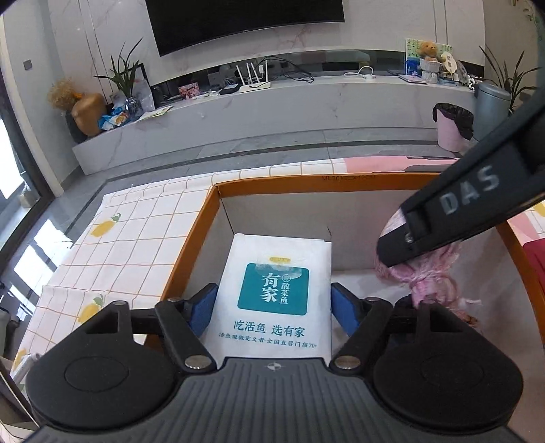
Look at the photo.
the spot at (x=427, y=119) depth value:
1319 mm
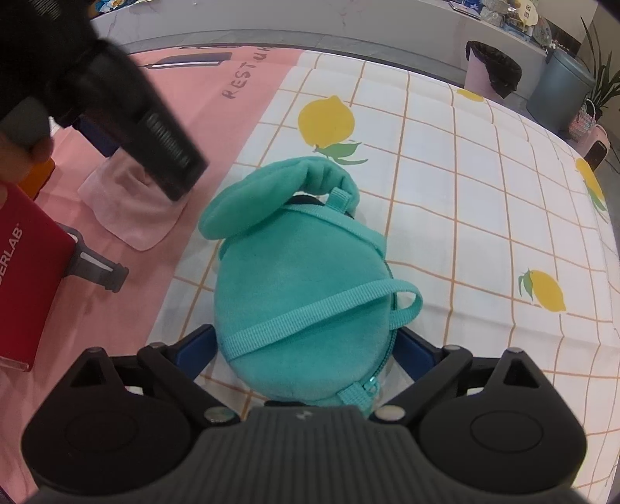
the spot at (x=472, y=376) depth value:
81 mm
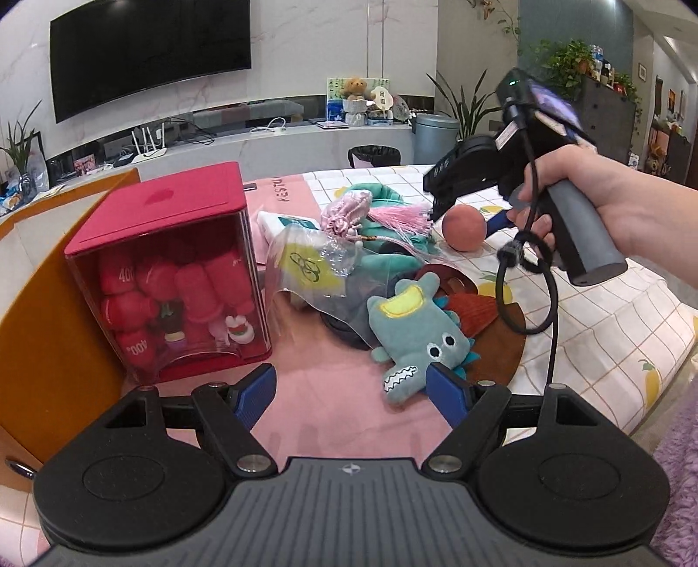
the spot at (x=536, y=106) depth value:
186 mm
